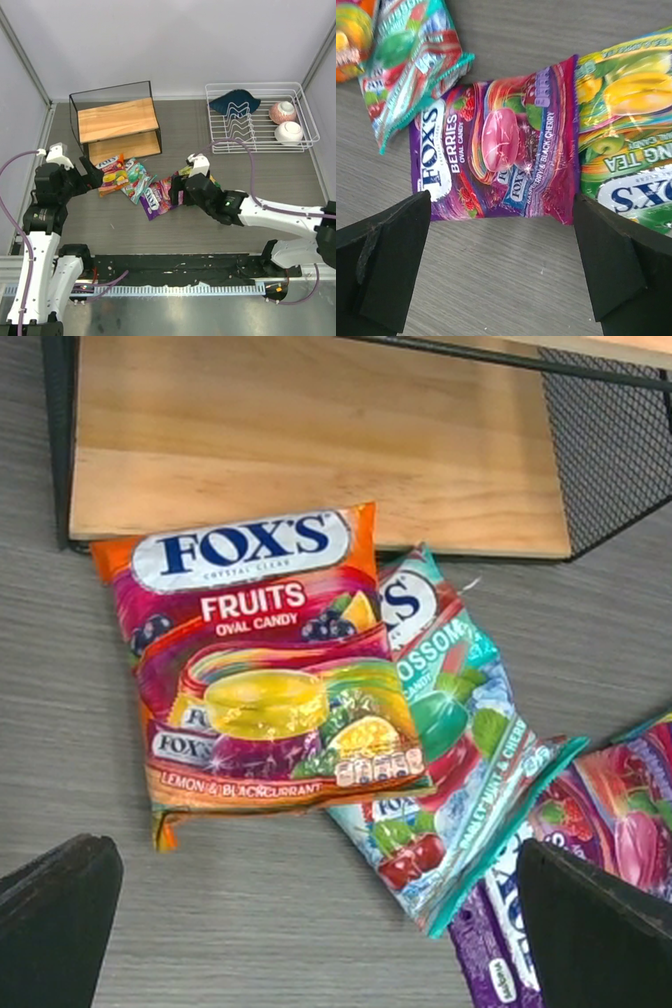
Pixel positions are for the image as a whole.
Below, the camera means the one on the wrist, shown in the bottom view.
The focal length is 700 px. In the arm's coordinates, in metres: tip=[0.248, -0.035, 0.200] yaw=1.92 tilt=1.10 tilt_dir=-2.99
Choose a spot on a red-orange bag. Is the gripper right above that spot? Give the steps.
Red-orange bag: at (268, 673)
Where the gripper would land: (174, 875)
Gap right in the picture ≈ 0.027 m
Gap up in the picture ≈ 0.083 m
Picture right, in the arm's axes = (cos(yaw), sin(yaw)) = (cos(1.92), sin(1.92)) = (-0.342, 0.940)
Picture up, in the arm's axes = (-sin(yaw), cos(yaw)) = (-0.940, -0.342)
Move = gap right * picture right + gap up * picture up = 0.027 * (-0.342, 0.940) + 0.083 * (-0.940, -0.342) = (-0.087, -0.003) m
Target = tip + move = (0.248, -0.035) + (-0.087, -0.003) = (0.161, -0.038) m
Length of the move = sqrt((-0.087)^2 + (-0.003)^2) = 0.087 m
Lined up (within 0.02 m)? 0.087 >= 0.02, so no
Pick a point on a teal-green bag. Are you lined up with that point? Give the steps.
Teal-green bag: at (446, 753)
Where the gripper would land: (174, 875)
Gap right in the picture ≈ 0.125 m
Gap up in the picture ≈ 0.060 m
Picture right, in the arm's axes = (cos(yaw), sin(yaw)) = (cos(1.92), sin(1.92)) = (-0.342, 0.940)
Picture up, in the arm's axes = (-sin(yaw), cos(yaw)) = (-0.940, -0.342)
Move = gap right * picture right + gap up * picture up = 0.125 * (-0.342, 0.940) + 0.060 * (-0.940, -0.342) = (-0.099, 0.097) m
Target = tip + move = (0.248, -0.035) + (-0.099, 0.097) = (0.149, 0.062) m
Length of the move = sqrt((-0.099)^2 + 0.097^2) = 0.139 m
Lined up (within 0.02 m)? 0.139 >= 0.02, so no
